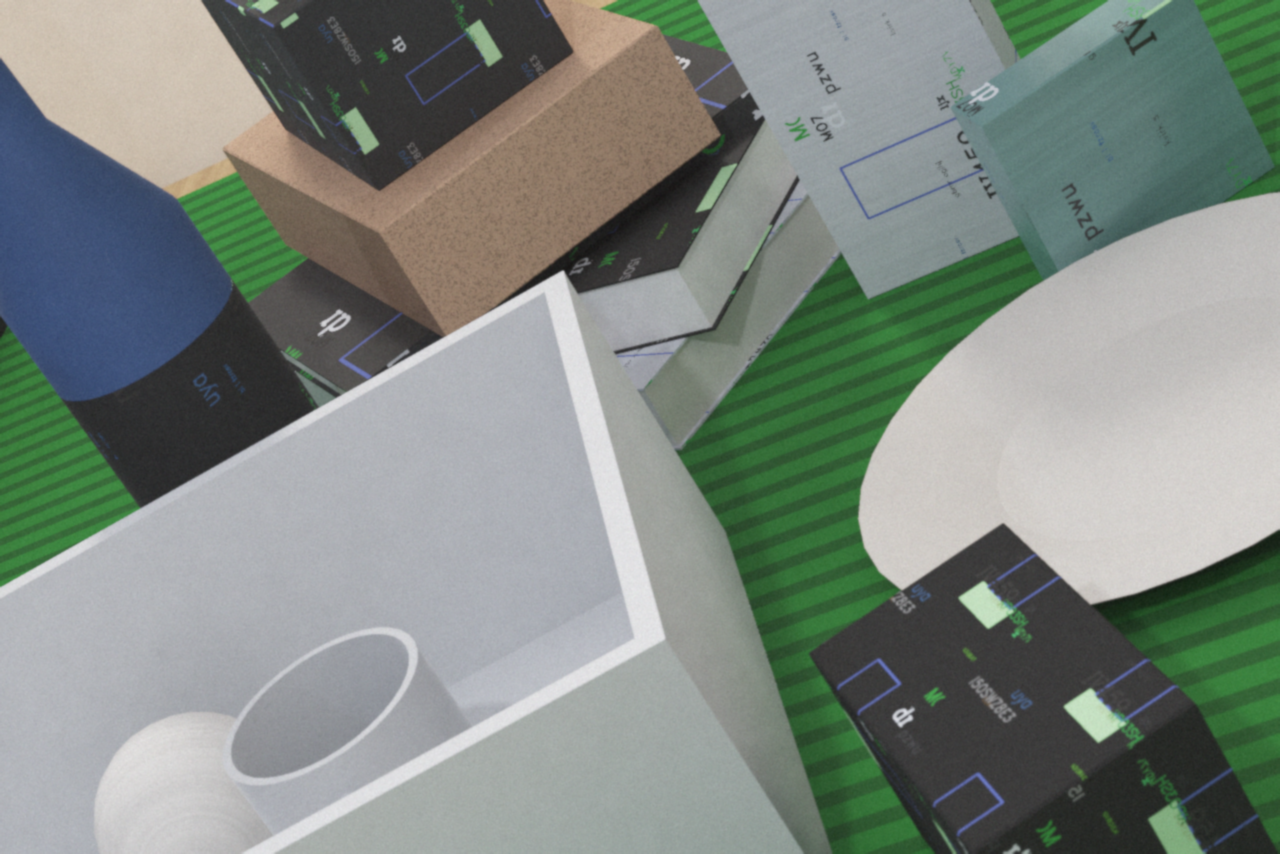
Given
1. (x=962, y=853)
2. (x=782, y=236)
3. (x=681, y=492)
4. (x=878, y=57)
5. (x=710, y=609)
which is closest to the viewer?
(x=962, y=853)

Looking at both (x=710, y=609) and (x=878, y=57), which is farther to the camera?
(x=878, y=57)

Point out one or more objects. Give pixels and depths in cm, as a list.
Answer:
- box (1112, 130): 112.4 cm

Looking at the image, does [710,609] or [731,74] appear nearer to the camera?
[710,609]

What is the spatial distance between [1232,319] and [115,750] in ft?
1.393

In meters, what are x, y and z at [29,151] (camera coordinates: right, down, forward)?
(-0.214, -0.096, 1.101)

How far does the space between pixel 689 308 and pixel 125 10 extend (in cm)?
258.4

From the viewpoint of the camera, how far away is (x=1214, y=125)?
113.5 cm

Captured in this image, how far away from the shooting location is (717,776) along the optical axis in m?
0.874

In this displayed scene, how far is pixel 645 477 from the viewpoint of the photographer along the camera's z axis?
3.278ft

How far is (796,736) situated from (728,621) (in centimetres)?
4.3

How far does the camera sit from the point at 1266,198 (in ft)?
3.620

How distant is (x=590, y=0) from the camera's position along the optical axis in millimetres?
3567

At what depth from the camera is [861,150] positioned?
119.2cm

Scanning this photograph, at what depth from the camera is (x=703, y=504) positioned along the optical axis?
3.665ft

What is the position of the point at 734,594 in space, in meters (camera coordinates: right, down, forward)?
(0.032, 0.057, 1.062)

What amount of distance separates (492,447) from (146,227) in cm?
14.6

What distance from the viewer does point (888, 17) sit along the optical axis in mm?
1162
